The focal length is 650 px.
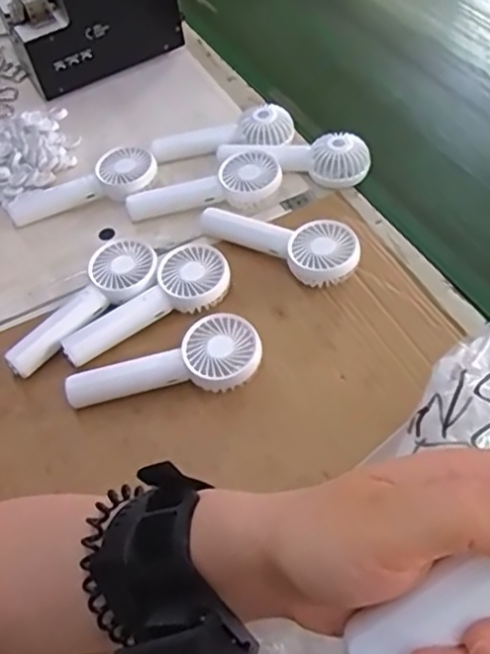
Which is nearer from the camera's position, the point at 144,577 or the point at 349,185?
the point at 144,577

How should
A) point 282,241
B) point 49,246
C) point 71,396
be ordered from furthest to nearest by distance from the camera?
1. point 49,246
2. point 282,241
3. point 71,396

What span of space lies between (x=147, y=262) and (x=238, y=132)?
0.185m

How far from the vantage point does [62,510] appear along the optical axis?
1.149ft

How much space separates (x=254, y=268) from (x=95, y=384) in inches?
6.56

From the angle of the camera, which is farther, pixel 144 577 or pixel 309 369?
pixel 309 369

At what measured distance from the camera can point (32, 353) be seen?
0.497m

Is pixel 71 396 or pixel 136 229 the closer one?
pixel 71 396

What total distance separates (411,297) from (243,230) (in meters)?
0.150

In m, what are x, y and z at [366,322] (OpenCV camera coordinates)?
(0.096, -0.005, 0.515)

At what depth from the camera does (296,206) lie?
60.3cm

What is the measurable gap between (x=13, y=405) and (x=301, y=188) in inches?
12.64

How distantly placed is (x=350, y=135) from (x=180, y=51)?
27.8 cm

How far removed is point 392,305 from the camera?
20.43 inches

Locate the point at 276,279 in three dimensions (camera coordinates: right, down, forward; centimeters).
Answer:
(2.6, -4.1, 54.2)

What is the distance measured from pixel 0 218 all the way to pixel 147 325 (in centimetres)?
21.5

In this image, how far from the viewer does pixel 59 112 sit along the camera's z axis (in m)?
0.703

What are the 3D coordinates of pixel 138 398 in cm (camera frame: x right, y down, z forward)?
(-8.0, 5.2, 48.3)

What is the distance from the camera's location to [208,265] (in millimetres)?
521

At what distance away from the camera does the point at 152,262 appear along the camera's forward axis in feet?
1.733

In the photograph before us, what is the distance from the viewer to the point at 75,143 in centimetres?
66.7

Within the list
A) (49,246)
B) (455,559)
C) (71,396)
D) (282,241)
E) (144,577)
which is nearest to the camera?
(455,559)

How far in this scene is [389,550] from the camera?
19.6cm
